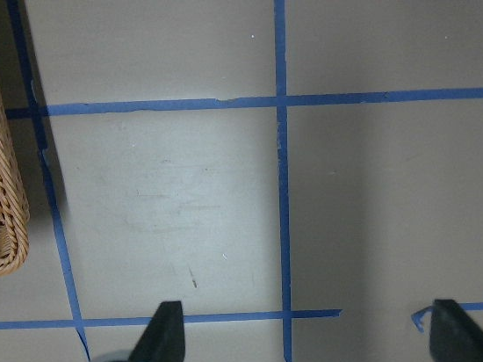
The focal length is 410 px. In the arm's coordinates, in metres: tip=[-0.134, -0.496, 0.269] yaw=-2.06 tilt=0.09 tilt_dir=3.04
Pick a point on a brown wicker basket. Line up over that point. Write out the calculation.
Brown wicker basket: at (9, 214)
Where the gripper would land: (284, 171)
Offset right in the image ≈ -0.247 m
Offset up in the image ≈ -0.021 m
Image right, in the arm's axes = (cos(yaw), sin(yaw)) = (cos(-2.06), sin(-2.06)) = (-0.470, -0.883)
Image up, in the arm's axes = (-sin(yaw), cos(yaw)) = (0.883, -0.470)
Move = offset right × image right + offset up × image up = -0.247 × (-0.470, -0.883) + (-0.021) × (0.883, -0.470) = (0.098, 0.228) m
Target = tip + move = (-0.134, -0.496) + (0.098, 0.228) = (-0.036, -0.268) m
Distance to move = √(0.098² + 0.228²) = 0.248 m
Lined up already (within 0.02 m)? 0.248 ≥ 0.02, so no
